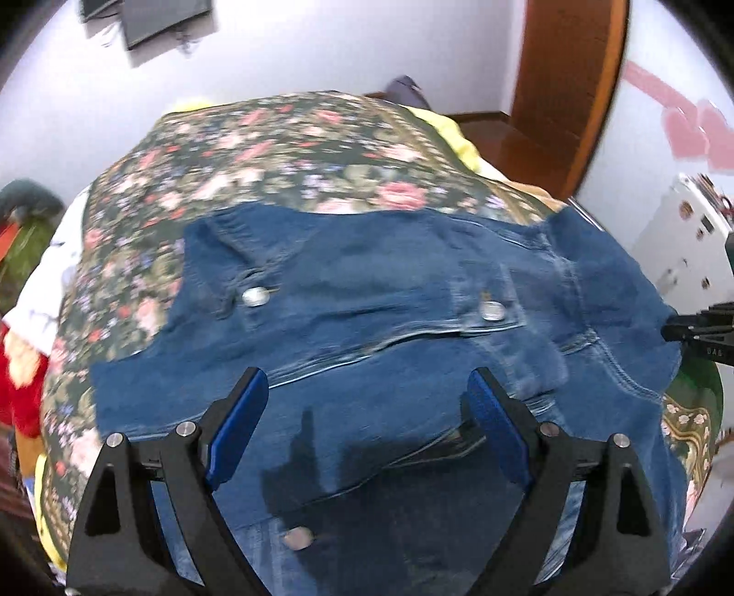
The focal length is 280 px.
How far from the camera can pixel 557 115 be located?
126.4 centimetres

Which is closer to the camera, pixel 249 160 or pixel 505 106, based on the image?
pixel 249 160

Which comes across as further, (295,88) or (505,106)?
(505,106)

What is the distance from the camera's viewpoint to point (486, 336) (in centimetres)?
17.7

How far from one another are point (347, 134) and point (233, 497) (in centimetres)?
47.9

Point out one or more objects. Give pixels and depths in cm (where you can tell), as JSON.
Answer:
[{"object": "blue denim jacket", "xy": [367, 349], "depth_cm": 19.8}, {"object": "dark floral cover", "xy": [275, 151], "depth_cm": 31.5}, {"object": "red plush toy", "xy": [18, 380]}]

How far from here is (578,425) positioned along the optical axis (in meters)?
0.128

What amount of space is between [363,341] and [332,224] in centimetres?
10.5

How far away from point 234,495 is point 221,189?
317 millimetres

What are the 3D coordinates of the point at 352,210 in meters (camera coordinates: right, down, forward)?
(-0.015, -0.086, 0.274)

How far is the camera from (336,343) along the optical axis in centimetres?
20.6

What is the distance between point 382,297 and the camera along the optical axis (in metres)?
0.222

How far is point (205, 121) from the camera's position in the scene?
1.558 ft

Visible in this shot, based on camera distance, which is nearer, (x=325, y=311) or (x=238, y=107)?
(x=325, y=311)

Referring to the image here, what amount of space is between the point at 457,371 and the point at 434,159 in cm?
31.7

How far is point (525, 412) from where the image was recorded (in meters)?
0.078

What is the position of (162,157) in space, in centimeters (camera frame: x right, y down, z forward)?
(-43.2, -29.0, 42.4)

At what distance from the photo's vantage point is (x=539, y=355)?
0.153 metres
